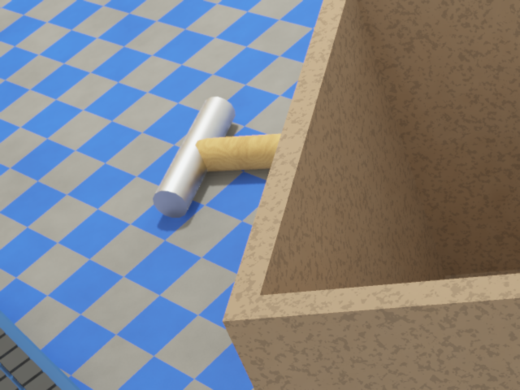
* **the surface at (55, 173) distance to camera:** 1079 millimetres.
* **the surface at (275, 166) distance to camera:** 606 millimetres.
* **the surface at (429, 236) distance to camera:** 811 millimetres.
* **the surface at (485, 126) distance to camera:** 755 millimetres.
* **the surface at (125, 111) distance to camera:** 1117 millimetres.
* **the surface at (301, 155) distance to camera:** 606 millimetres.
* **the surface at (110, 354) to the surface at (275, 166) straight line:** 323 millimetres.
